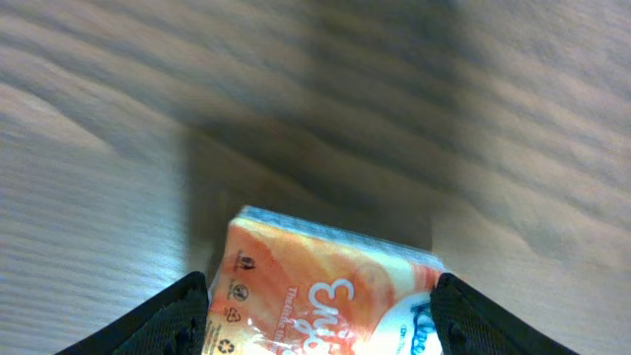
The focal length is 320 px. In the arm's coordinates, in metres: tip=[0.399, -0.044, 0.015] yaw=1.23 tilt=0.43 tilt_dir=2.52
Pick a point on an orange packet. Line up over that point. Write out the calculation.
Orange packet: at (320, 289)
Spot straight below the gripper: (314, 291)
Offset right in the image ~ 0.002 m
Offset up in the image ~ 0.001 m
Image right, in the arm's axes = (cos(yaw), sin(yaw)) = (cos(1.23), sin(1.23)) = (0.334, 0.942)
Image up, in the arm's axes = (-sin(yaw), cos(yaw)) = (-0.942, 0.334)
Move = offset right * image right + offset up * image up = 0.002 * (0.334, 0.942) + 0.001 * (-0.942, 0.334) = (0.000, 0.002) m
New position = tip + move = (0.399, -0.044) + (0.000, 0.002) = (0.399, -0.042) m
Distance to move = sqrt(0.000**2 + 0.002**2) = 0.002 m
Lined up before the move (within 0.02 m)? 0.002 < 0.02, so yes
